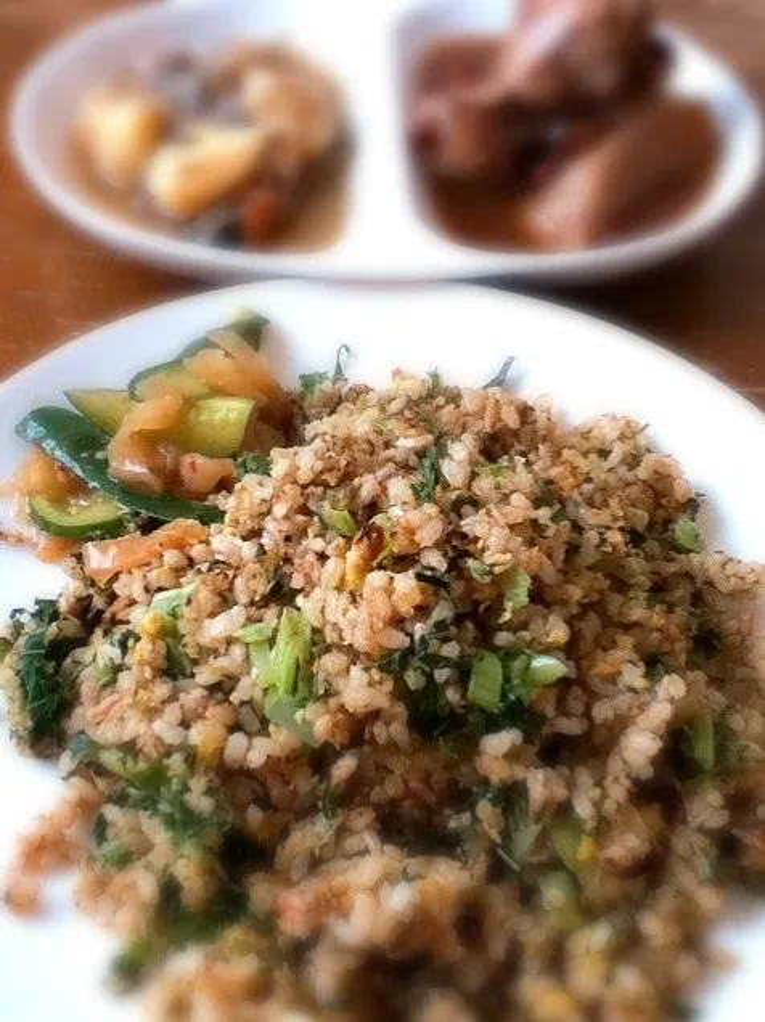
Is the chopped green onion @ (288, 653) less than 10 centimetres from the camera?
no
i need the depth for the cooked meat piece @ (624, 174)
approx. 46 centimetres
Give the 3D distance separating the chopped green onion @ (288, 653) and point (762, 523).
approx. 11 centimetres
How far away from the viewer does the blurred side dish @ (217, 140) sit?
approx. 48 centimetres
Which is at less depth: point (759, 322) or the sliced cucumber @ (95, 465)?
the sliced cucumber @ (95, 465)
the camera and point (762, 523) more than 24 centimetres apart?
yes
